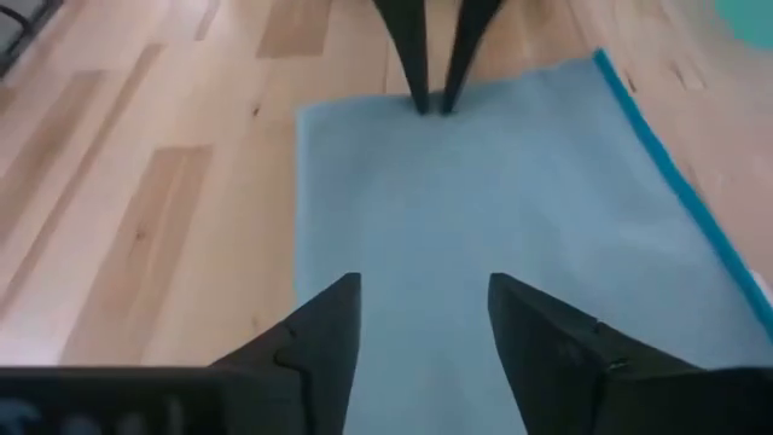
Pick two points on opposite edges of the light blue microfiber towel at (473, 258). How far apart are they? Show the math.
Actual size: about 18.2 cm
Edges: (297, 292), (709, 215)
Apparent size = sqrt((709 - 297)^2 + (292 - 215)^2) = 419 px
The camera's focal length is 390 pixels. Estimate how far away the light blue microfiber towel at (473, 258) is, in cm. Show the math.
Distance = focal length * actual size / apparent size = 390 * 18.2 / 419 = 16.9 cm
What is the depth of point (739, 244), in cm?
16.3
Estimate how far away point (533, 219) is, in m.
0.18
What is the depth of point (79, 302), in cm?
17.7
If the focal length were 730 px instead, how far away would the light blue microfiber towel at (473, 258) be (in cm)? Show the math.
Distance = focal length * actual size / apparent size = 730 * 18.2 / 419 = 31.7 cm
